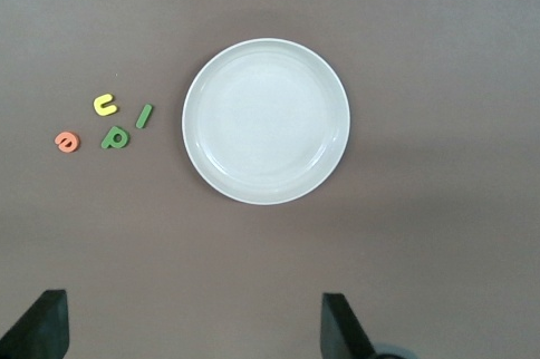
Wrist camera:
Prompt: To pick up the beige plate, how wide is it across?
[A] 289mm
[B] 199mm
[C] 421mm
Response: B

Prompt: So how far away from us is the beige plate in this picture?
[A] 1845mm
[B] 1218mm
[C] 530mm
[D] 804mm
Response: C

